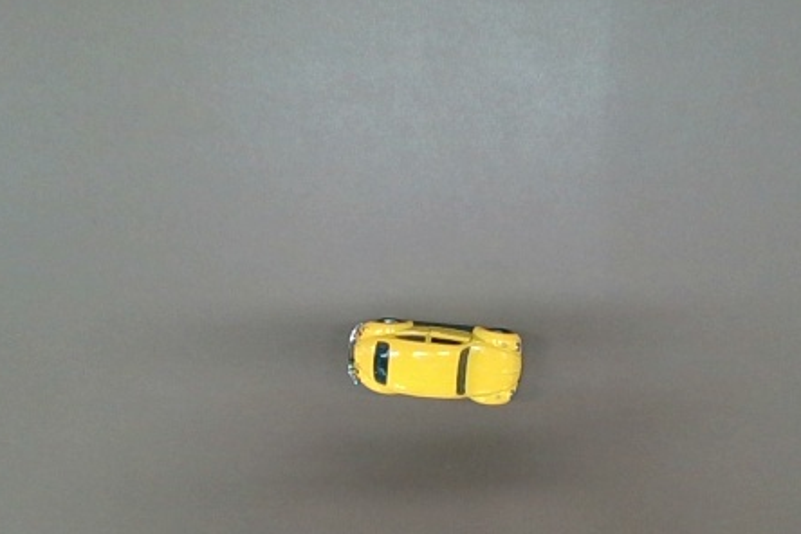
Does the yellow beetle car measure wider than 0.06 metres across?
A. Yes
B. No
B
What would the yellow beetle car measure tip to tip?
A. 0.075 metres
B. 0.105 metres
B
